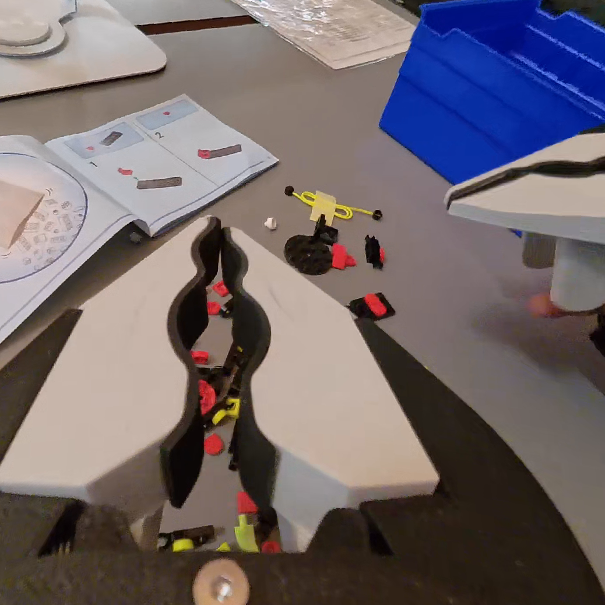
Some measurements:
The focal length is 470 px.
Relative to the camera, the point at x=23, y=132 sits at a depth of 28.2 centimetres.
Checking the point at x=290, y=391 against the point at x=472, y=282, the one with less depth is the point at x=290, y=391.
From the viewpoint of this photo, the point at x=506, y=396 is 29.5 centimetres away.
